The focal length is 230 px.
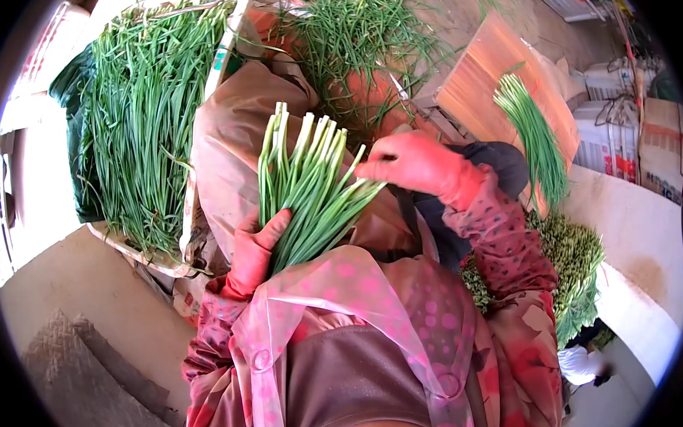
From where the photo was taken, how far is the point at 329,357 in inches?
6.76

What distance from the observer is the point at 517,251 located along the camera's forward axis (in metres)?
0.24

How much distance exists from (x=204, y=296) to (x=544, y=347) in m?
0.42

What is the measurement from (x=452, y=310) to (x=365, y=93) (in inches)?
26.90

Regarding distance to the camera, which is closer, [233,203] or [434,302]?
[434,302]

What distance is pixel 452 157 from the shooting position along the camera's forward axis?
0.23 metres

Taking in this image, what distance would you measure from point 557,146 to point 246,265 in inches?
35.06

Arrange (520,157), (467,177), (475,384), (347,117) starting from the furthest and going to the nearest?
(347,117)
(520,157)
(467,177)
(475,384)

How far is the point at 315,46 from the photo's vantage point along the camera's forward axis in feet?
1.99

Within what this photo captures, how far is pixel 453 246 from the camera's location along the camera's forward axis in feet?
1.37

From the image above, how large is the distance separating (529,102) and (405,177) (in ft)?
1.58

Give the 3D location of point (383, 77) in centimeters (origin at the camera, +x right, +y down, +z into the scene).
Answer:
(13.6, -45.0, 66.6)

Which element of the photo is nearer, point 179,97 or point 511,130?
point 179,97

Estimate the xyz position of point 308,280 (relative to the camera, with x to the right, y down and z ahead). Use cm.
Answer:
(-2.7, 5.5, 18.5)

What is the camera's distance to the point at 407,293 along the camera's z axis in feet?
0.72

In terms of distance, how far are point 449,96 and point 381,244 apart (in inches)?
14.66

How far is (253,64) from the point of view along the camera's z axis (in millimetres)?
421

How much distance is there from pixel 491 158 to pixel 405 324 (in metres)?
0.39

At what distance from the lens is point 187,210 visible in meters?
0.40

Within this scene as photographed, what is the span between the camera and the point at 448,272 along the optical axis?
251mm

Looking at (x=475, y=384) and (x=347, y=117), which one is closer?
(x=475, y=384)

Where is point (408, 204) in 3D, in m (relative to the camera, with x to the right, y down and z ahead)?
(0.125, -0.016, 0.423)

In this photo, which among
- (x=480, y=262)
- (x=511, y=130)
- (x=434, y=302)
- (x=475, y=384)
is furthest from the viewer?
(x=511, y=130)
